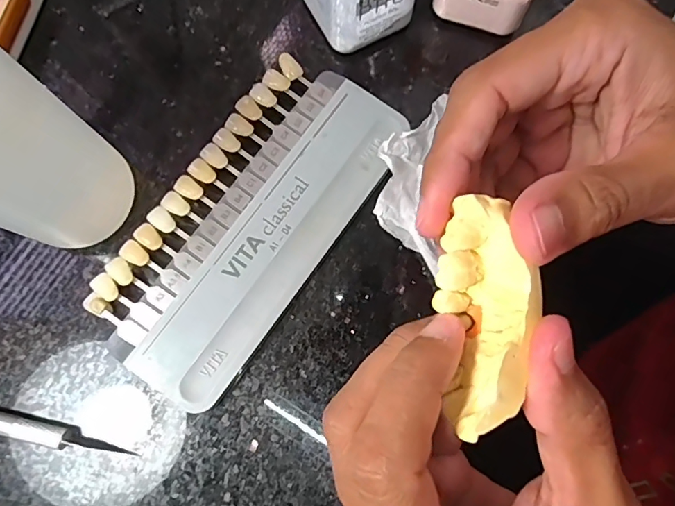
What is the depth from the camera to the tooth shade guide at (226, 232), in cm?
19.6
